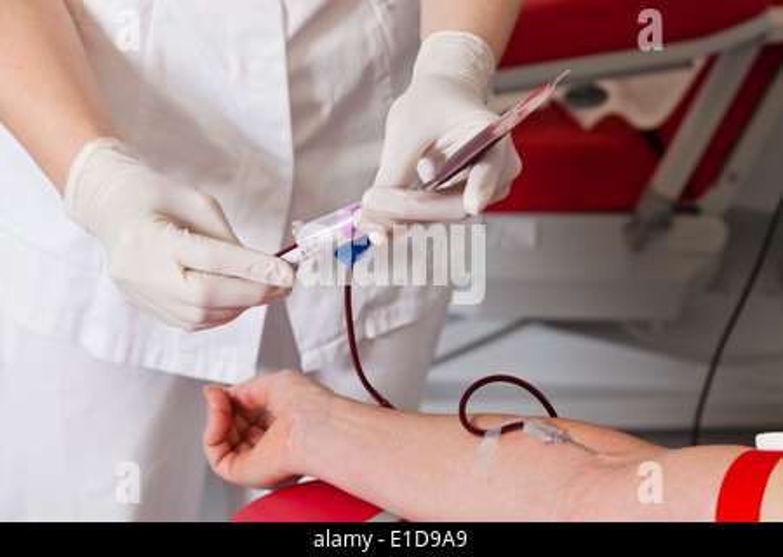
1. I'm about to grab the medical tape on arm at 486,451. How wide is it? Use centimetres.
1.1 cm
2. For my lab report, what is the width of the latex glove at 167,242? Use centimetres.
9.5 cm
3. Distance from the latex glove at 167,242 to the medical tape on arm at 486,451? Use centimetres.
26.9 cm
